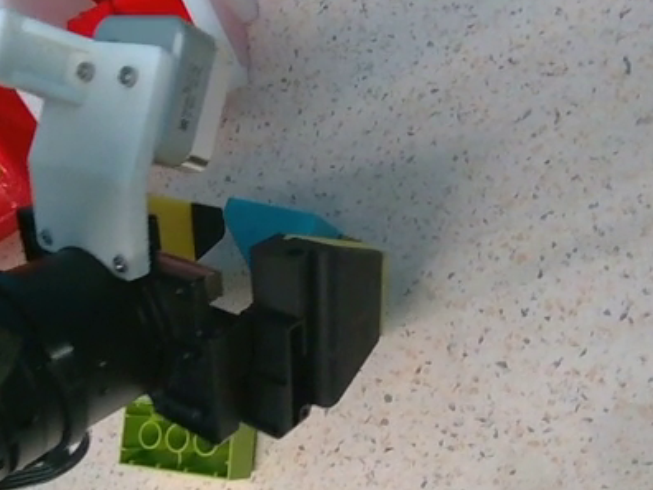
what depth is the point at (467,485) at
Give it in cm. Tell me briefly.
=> The depth of the point at (467,485) is 25.3 cm.
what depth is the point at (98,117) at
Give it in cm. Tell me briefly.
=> The depth of the point at (98,117) is 19.2 cm.
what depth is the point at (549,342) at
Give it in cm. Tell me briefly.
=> The depth of the point at (549,342) is 25.6 cm.
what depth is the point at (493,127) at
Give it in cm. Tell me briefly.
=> The depth of the point at (493,127) is 29.1 cm.
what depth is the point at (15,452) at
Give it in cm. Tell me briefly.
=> The depth of the point at (15,452) is 16.6 cm.
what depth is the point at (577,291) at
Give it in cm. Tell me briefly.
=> The depth of the point at (577,291) is 25.7 cm.
